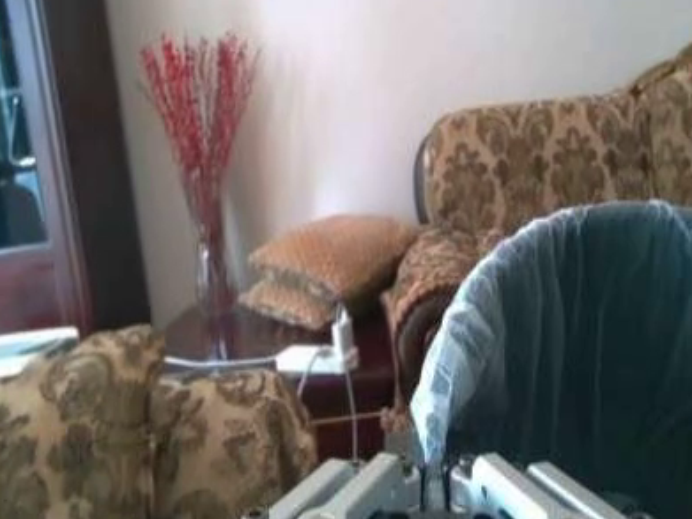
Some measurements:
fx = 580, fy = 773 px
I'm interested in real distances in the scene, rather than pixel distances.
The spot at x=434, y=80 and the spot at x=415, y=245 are 1.9 feet apart.
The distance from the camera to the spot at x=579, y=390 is 0.8 feet.
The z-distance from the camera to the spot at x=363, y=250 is 5.8 feet.
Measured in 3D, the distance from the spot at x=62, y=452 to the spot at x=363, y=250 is 3.6 feet.
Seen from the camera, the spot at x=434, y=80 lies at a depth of 7.0 feet.
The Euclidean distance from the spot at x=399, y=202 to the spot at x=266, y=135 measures 1.8 feet.
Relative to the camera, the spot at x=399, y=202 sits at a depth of 7.2 feet.
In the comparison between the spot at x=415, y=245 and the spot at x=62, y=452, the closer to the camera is the spot at x=62, y=452.
